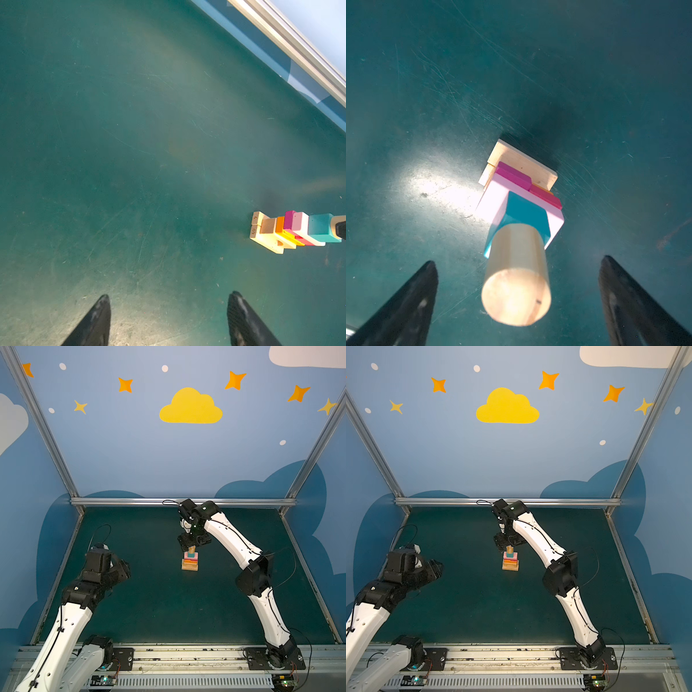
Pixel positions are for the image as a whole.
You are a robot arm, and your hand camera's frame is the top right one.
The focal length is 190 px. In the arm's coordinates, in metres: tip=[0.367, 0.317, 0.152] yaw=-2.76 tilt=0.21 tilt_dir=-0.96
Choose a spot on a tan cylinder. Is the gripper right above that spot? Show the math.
Tan cylinder: pixel (516, 278)
Spot straight below the gripper: (511, 270)
Error right in the image ≈ 0.003 m
Error up in the image ≈ 0.006 m, ignoring height (the point only appears below the landing spot because of the viewpoint)
Image right, in the arm's axes = (cos(yaw), sin(yaw)) = (cos(-2.76), sin(-2.76)) = (-0.928, -0.372)
Image up, in the arm's axes = (-sin(yaw), cos(yaw)) = (0.372, -0.928)
Move = error right × image right + error up × image up = 0.003 × (-0.928, -0.372) + 0.006 × (0.372, -0.928) = (-0.001, -0.007) m
New position = tip + move = (0.367, 0.317) + (-0.001, -0.007) = (0.366, 0.310) m
Length of the move = √((-0.001)² + (-0.007)²) = 0.007 m
Lined up (within 0.02 m)? 0.007 < 0.02, so yes
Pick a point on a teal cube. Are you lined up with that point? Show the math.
Teal cube: pixel (525, 210)
Spot straight below the gripper: (511, 270)
Error right in the image ≈ 0.007 m
Error up in the image ≈ 0.014 m
Image right, in the arm's axes = (cos(yaw), sin(yaw)) = (cos(-2.76), sin(-2.76)) = (-0.928, -0.372)
Image up, in the arm's axes = (-sin(yaw), cos(yaw)) = (0.372, -0.928)
Move = error right × image right + error up × image up = 0.007 × (-0.928, -0.372) + 0.014 × (0.372, -0.928) = (-0.001, -0.016) m
New position = tip + move = (0.367, 0.317) + (-0.001, -0.016) = (0.366, 0.301) m
Length of the move = √((-0.001)² + (-0.016)²) = 0.016 m
Lined up (within 0.02 m)? 0.016 < 0.02, so yes
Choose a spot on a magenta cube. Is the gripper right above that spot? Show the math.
Magenta cube: pixel (513, 175)
Spot straight below the gripper: (511, 270)
Error right in the image ≈ -0.002 m
Error up in the image ≈ 0.022 m
Image right, in the arm's axes = (cos(yaw), sin(yaw)) = (cos(-2.76), sin(-2.76)) = (-0.928, -0.372)
Image up, in the arm's axes = (-sin(yaw), cos(yaw)) = (0.372, -0.928)
Move = error right × image right + error up × image up = -0.002 × (-0.928, -0.372) + 0.022 × (0.372, -0.928) = (0.010, -0.020) m
New position = tip + move = (0.367, 0.317) + (0.010, -0.020) = (0.377, 0.297) m
Length of the move = √(0.010² + (-0.020)²) = 0.022 m
Lined up (within 0.02 m)? 0.022 ≥ 0.02, so no
